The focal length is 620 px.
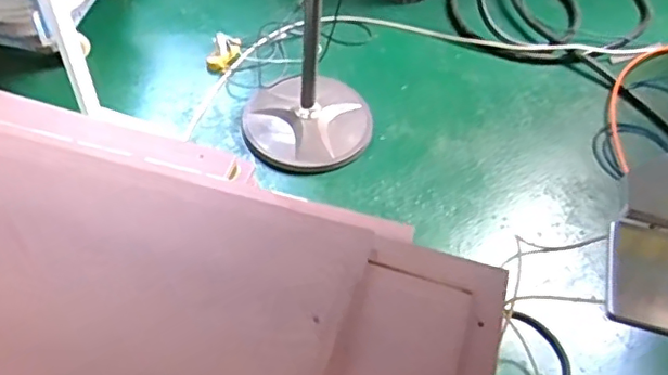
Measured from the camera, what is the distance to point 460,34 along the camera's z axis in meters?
2.836

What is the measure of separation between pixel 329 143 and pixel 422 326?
58.52 inches

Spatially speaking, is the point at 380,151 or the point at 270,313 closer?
the point at 270,313

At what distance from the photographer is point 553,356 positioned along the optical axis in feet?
5.690

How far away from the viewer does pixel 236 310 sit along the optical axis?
2.156 ft

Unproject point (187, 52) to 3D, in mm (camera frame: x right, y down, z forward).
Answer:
(-592, -531, 2538)

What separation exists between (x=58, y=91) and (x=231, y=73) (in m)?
0.693

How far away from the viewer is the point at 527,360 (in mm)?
1704

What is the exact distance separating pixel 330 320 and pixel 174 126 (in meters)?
1.726

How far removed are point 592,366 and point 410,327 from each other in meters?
1.313

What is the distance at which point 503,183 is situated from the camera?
2.235 meters

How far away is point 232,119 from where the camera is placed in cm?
220.8

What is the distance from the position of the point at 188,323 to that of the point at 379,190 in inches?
60.85

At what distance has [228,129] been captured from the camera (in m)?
2.183

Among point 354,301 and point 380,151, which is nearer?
point 354,301

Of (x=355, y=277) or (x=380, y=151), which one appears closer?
(x=355, y=277)

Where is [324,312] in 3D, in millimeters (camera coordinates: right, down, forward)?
(-11, 135, 655)

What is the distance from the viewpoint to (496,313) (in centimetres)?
72.9

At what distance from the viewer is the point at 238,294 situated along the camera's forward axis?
26.17 inches

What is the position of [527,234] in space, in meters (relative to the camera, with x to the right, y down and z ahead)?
(0.633, 0.162, 2.074)

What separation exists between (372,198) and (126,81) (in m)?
1.062
